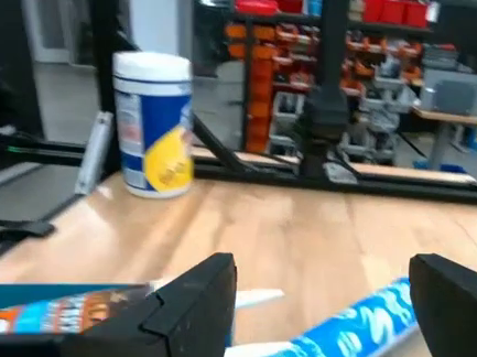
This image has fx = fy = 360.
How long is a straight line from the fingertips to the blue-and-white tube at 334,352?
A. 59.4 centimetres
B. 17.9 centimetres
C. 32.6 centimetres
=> B
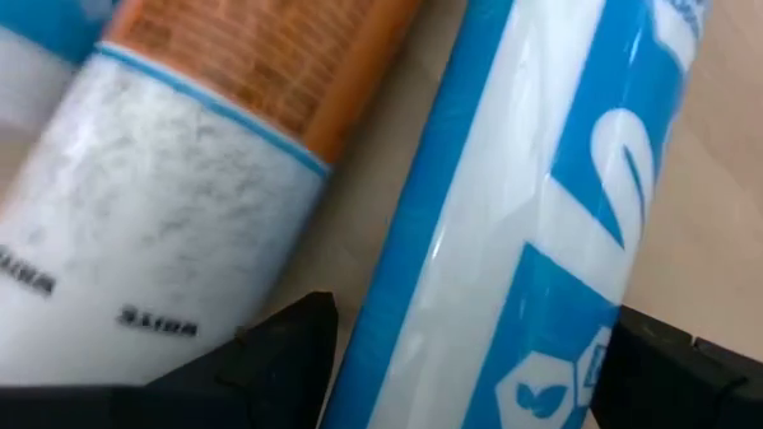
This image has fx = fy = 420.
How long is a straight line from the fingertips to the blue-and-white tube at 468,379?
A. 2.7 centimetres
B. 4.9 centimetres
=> B
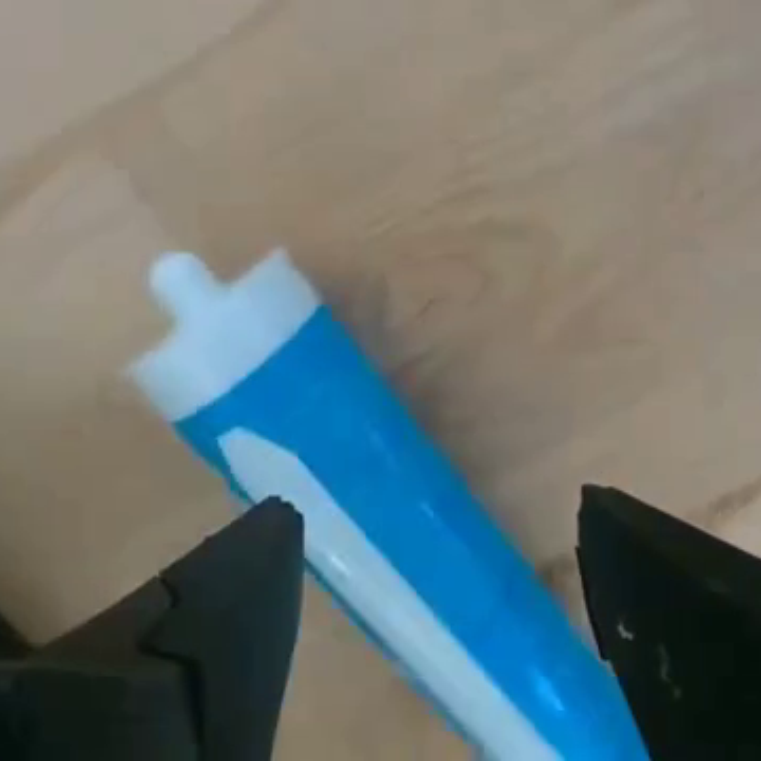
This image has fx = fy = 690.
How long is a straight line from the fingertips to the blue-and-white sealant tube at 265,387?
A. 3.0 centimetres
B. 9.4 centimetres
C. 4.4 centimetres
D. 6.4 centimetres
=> D
